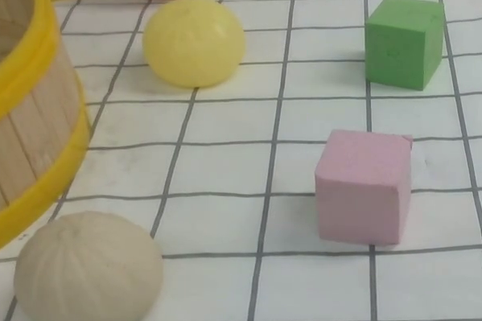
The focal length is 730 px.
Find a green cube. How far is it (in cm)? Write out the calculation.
Location: (405, 22)
Endpoints: (365, 38), (442, 47)
Size in the image = √((442 − 365)² + (47 − 38)²) = 78 px
Actual size ≈ 4.3 cm
Distance = focal length × actual size / size in the image = 730 × 4.3 / 78 = 40.2 cm
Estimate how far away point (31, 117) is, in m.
0.314
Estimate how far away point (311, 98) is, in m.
0.390
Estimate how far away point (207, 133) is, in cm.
37.2
